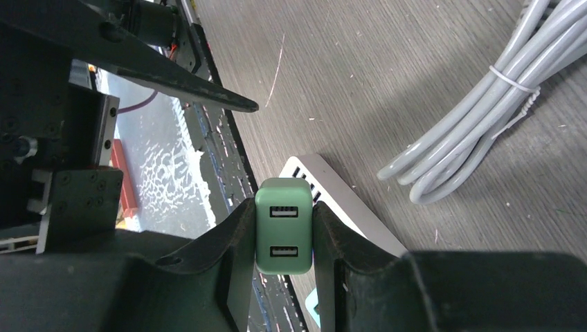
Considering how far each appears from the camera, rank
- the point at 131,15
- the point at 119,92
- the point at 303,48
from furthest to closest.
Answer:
the point at 119,92 > the point at 131,15 > the point at 303,48

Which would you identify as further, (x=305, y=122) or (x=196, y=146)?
(x=196, y=146)

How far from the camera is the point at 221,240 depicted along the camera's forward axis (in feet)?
0.300

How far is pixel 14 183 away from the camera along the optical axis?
0.135m

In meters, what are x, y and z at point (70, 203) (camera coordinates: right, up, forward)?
(-0.113, -0.017, 0.153)

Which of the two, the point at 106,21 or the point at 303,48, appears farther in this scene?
the point at 303,48

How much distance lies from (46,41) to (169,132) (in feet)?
1.479

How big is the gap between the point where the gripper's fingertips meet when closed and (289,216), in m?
0.019

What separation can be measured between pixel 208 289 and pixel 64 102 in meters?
0.124

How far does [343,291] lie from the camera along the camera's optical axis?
67 mm

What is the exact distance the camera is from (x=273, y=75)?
1.077ft

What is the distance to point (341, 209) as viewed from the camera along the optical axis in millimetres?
236

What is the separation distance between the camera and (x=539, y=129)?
166 millimetres

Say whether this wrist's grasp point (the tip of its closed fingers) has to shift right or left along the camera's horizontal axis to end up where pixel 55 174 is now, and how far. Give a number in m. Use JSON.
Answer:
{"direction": "left", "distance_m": 0.110}

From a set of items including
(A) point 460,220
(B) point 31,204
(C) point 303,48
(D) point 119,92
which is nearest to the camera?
(B) point 31,204

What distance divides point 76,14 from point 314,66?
20.3cm

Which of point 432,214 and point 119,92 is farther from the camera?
point 119,92

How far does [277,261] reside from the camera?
0.131 m

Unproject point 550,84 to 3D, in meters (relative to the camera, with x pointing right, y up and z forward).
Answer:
(0.142, 0.046, 0.162)

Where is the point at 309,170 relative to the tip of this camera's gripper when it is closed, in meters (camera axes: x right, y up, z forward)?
(0.020, 0.017, 0.111)

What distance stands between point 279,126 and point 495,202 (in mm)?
211

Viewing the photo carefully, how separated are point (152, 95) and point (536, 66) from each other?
0.596 m

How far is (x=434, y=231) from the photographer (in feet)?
0.702

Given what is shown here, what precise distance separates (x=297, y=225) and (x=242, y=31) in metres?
0.309

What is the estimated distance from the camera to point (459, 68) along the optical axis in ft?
0.636

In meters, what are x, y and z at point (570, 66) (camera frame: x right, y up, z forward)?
(0.147, 0.054, 0.155)

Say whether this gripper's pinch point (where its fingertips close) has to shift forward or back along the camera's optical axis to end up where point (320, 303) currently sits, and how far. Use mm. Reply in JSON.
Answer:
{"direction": "back", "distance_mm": 30}
